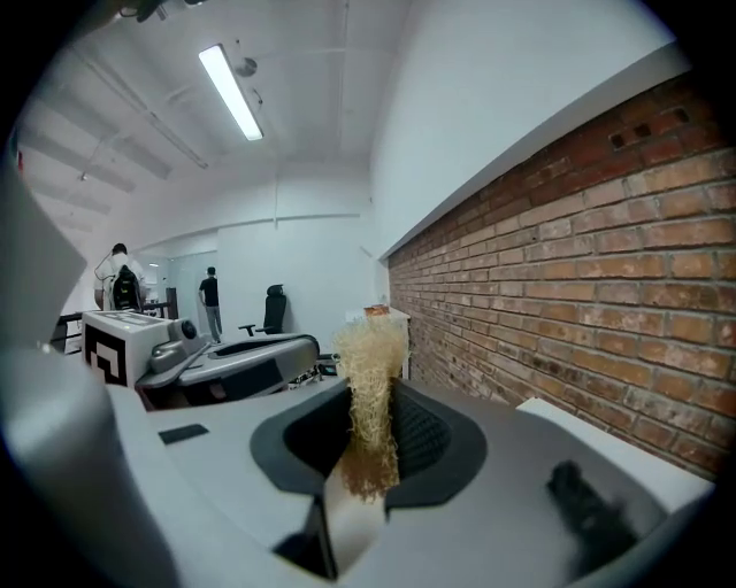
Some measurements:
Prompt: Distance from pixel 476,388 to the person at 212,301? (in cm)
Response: 338.6 cm

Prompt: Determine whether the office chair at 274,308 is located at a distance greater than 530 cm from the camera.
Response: no

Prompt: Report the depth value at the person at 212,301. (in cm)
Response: 219.7 cm

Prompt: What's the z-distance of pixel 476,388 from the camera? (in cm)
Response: 71.4 cm

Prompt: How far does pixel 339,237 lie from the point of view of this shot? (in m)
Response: 2.439 m

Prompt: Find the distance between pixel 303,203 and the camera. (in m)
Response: 2.324 m

